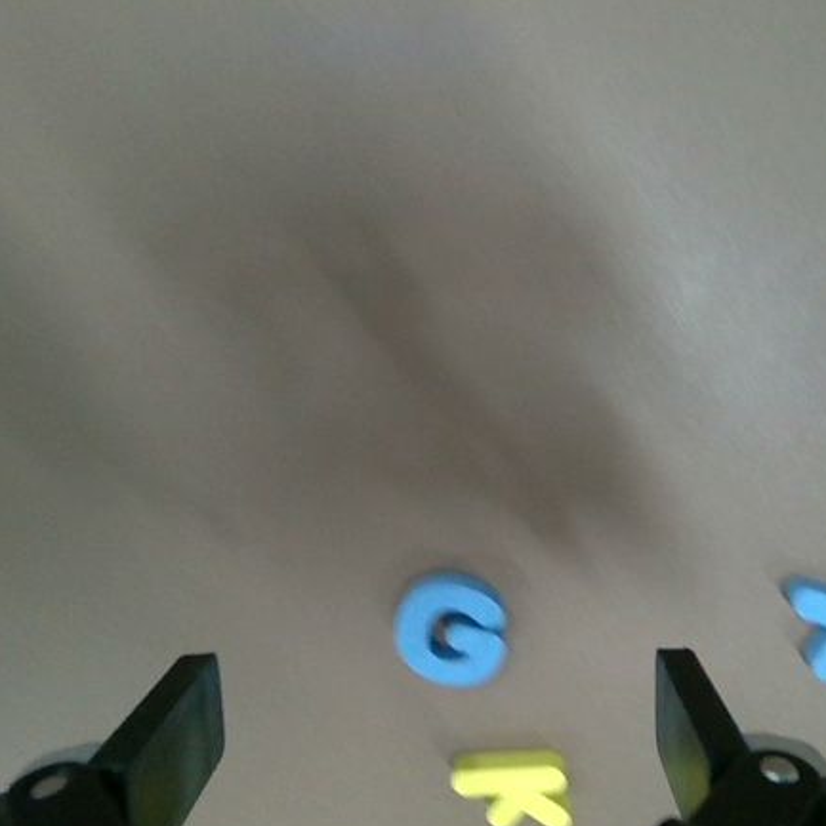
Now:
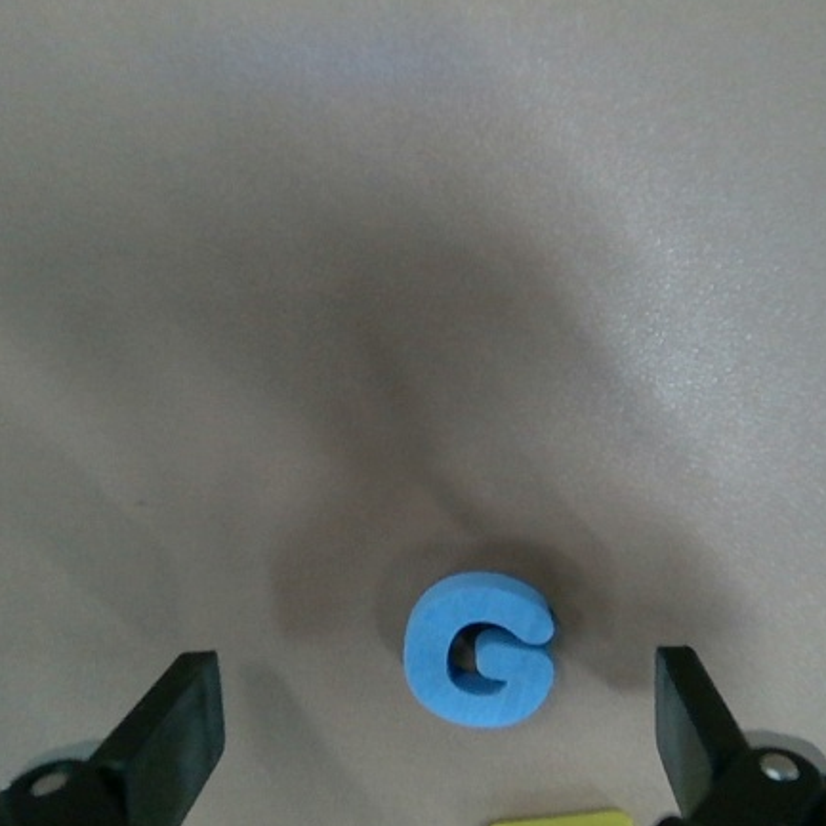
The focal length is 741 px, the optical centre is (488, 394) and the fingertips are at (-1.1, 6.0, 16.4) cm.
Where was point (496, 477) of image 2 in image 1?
[467, 506]
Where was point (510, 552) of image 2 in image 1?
[475, 558]
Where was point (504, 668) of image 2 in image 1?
[469, 645]
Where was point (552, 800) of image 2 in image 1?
[504, 738]
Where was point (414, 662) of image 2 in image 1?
[401, 634]
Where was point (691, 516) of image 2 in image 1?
[615, 532]
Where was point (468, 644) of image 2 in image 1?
[443, 625]
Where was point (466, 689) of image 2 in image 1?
[441, 657]
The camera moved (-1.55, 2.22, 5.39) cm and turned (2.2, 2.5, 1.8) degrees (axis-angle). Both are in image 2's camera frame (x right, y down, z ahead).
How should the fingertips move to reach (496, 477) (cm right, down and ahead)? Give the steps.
Same point in image 1: (467, 506)
Lens distortion: small
With the camera's turn undone = (467, 506) rotated by (-2.2, -2.5, -1.8) degrees = (438, 537)
Shift in y = 537 − 477 = 60 px
Pixels from centre = 537 − 394 = 143 px
Depth = (focal length × move down − pixels from centre × move ahead) / shift = (741 × 2.22 − 143 × 5.39) / 60 = (1645.02 − 770.77) / 60 = 874.25 / 60 = 14.6 cm
Right of the camera = (x − centre x) × depth / focal length = (496 − 488) × 14.6 / 741 = 0.2 cm
Down from the camera = (y − centre y) × depth / focal length = (477 − 394) × 14.6 / 741 = 1.6 cm
Offset = (right, down, depth) − fingertips = (0.2, 1.6, 14.6) − (-1.1, 6.0, 16.4) = (1.3, -4.4, -1.8) cm
Between the fingers? no
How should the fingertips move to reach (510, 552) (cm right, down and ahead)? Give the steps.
Same point in image 1: (475, 558)
Lens distortion: small
With the camera's turn undone = (475, 558) rotated by (-2.2, -2.5, -1.8) degrees = (448, 589)
Shift in x = 448 − 510 = -62 px
Pixels from centre = 448 − 488 = -40 px
Depth = (focal length × move right − pixels from centre × move ahead) / shift = (741 × (-1.55) − (-40) × 5.39) / (-62) = (-1148.55 − (-215.6)) / (-62) = -932.95 / (-62) = 15.0 cm
Right of the camera = (x − centre x) × depth / focal length = (510 − 488) × 15.0 / 741 = 0.4 cm
Down from the camera = (y − centre y) × depth / focal length = (552 − 394) × 15.0 / 741 = 3.2 cm
Offset = (right, down, depth) − fingertips = (0.4, 3.2, 15.0) − (-1.1, 6.0, 16.4) = (1.5, -2.8, -1.4) cm
Between the fingers? no
